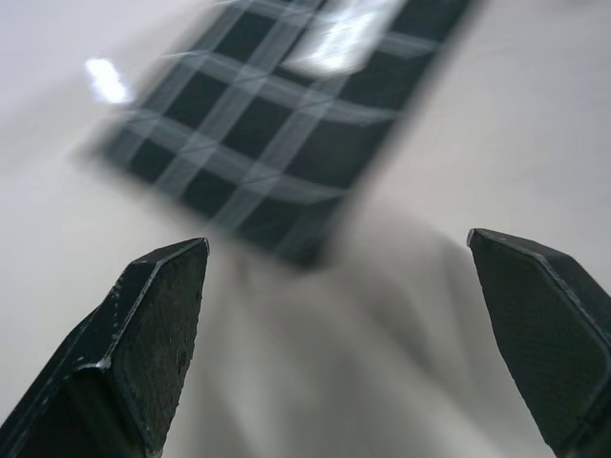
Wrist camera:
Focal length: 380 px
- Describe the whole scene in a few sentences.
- Two dark gripper fingers reach in from the lower left and lower right corners over a pale, glossy surface. Beyond them lies a blurry black item with a grid of light grey lines and a bright patch near the top. The surface has soft shadows and a bright glare spot on the left.
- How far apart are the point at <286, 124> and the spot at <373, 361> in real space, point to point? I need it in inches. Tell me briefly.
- Roughly 3.6 inches in a straight line.
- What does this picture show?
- It shows a blurry close-up of a dark checked item on a pale surface, with a gripper's two dark fingers in the foreground.
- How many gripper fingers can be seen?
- There are two gripper fingers.
